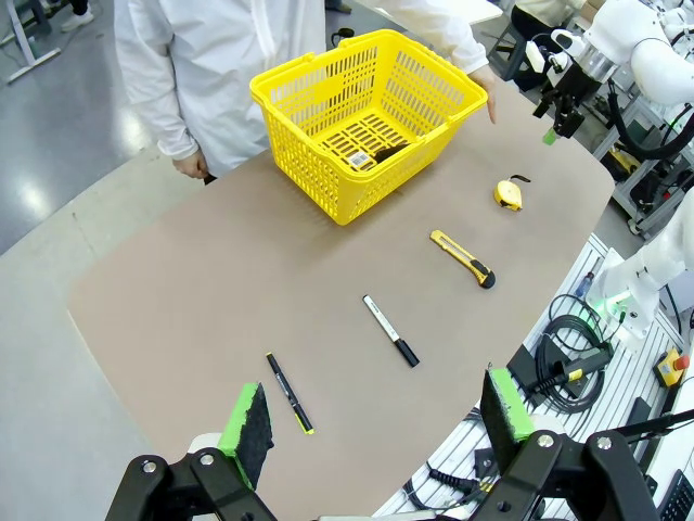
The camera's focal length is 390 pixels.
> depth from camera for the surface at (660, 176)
203 centimetres
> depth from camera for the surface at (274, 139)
61 centimetres
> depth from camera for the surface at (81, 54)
206 centimetres
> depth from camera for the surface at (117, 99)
191 centimetres
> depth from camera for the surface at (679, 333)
93 centimetres
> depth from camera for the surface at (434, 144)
65 centimetres
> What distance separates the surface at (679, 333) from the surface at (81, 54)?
375 centimetres
